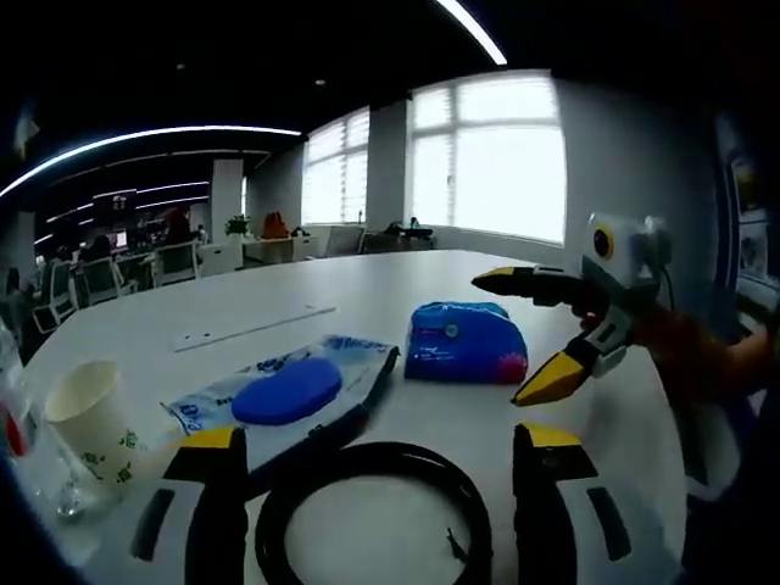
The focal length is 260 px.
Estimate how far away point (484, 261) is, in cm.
123.0
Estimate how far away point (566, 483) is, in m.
0.119
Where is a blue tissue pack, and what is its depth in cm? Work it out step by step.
Position in the image: (461, 341)
Endpoints: (466, 302), (466, 382)
Apparent size = 382 - 302 = 80 px
Real size ≈ 8.7 cm
Distance from the camera = focal length * real size / apparent size = 260 * 8.7 / 80 = 28.3 cm
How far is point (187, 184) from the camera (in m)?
3.603
